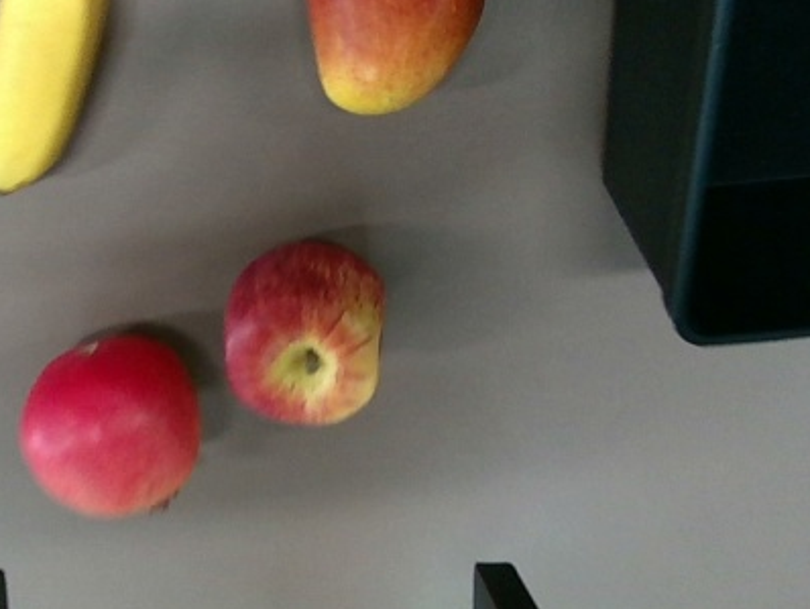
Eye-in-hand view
Q1. Do you know how wide the apple at pixel [306, 330] is? (in centimeters)
A1. 6.1 cm

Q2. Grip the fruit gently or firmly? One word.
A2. Gently

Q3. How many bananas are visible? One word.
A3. One

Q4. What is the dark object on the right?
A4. It is an open black plastic bin.

